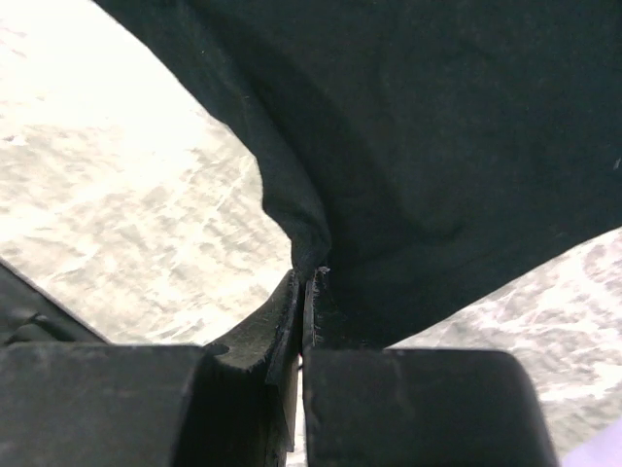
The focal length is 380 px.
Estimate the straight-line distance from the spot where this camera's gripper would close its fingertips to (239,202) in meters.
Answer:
0.100

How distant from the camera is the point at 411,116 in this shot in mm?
217

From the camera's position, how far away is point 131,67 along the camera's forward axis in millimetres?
210

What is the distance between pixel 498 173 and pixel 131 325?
0.254 metres

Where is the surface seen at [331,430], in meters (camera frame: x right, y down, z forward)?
(0.001, 0.016, 0.030)

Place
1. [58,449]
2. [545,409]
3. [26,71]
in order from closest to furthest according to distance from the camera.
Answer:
[58,449] → [26,71] → [545,409]

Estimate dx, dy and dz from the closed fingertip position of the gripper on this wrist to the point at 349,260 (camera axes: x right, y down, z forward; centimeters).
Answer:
(2.5, 0.0, 9.3)

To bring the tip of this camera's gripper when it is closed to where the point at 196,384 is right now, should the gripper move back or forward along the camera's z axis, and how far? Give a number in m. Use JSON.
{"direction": "back", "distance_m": 0.116}

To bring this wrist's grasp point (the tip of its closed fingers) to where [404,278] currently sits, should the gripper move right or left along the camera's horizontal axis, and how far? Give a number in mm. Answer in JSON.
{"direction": "right", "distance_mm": 60}

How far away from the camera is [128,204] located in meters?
0.233

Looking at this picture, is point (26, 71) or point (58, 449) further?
point (26, 71)

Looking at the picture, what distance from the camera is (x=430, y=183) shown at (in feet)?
0.743

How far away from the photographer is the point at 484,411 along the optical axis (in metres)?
0.030

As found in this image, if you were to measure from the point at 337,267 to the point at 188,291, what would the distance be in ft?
0.325

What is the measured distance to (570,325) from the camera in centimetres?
25.5

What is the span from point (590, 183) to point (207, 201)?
23.0 cm

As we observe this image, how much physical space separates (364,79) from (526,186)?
0.115 m

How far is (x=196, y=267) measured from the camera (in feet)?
0.801

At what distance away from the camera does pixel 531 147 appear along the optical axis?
22.1cm

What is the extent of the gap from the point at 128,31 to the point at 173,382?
229 millimetres

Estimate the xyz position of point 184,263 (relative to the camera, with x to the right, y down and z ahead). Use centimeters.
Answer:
(-8.6, 2.0, 24.3)

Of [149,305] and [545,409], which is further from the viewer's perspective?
[545,409]

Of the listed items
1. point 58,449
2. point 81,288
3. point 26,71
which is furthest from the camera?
point 81,288

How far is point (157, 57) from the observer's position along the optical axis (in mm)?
209

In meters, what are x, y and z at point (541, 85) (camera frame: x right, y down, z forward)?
(0.124, -0.082, 0.211)

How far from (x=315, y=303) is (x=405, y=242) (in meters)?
0.142

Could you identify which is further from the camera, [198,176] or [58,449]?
[198,176]
